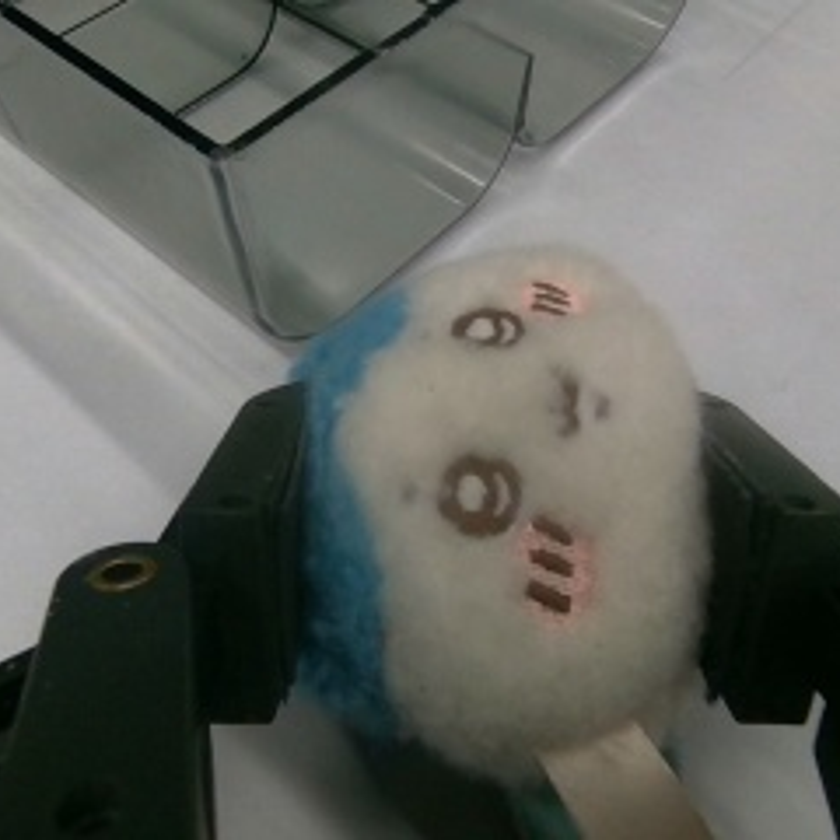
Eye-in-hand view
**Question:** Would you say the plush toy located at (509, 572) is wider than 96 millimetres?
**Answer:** No.

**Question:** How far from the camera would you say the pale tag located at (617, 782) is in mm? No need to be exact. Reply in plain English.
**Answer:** About 64 millimetres.

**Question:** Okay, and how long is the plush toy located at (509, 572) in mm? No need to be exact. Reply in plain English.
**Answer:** It's 57 millimetres long.

